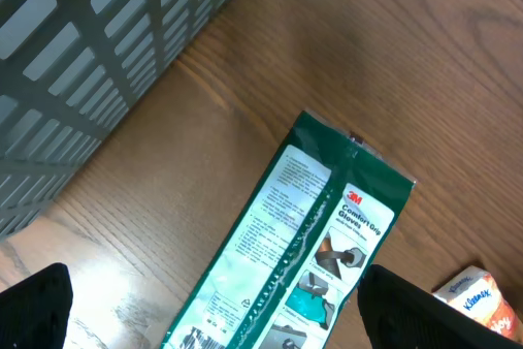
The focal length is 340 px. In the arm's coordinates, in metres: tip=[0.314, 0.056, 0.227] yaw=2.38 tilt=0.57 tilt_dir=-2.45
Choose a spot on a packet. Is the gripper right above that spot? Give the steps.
Packet: pixel (328, 198)
Where the gripper would land: (192, 225)
Offset right in the image ≈ 0.134 m
Offset up in the image ≈ 0.029 m
Image right, in the arm's axes = (cos(yaw), sin(yaw)) = (cos(2.38), sin(2.38)) = (-0.724, 0.690)
Image up, in the arm's axes = (-sin(yaw), cos(yaw)) = (-0.690, -0.724)
Move = offset right · image right + offset up · image up = 0.134 · (-0.724, 0.690) + 0.029 · (-0.690, -0.724) = (-0.117, 0.071) m
Target = tip + move = (0.314, 0.056) + (-0.117, 0.071) = (0.197, 0.127) m
Distance to move = √((-0.117)² + 0.071²) = 0.137 m
Lined up (within 0.02 m)? 0.137 ≥ 0.02, so no
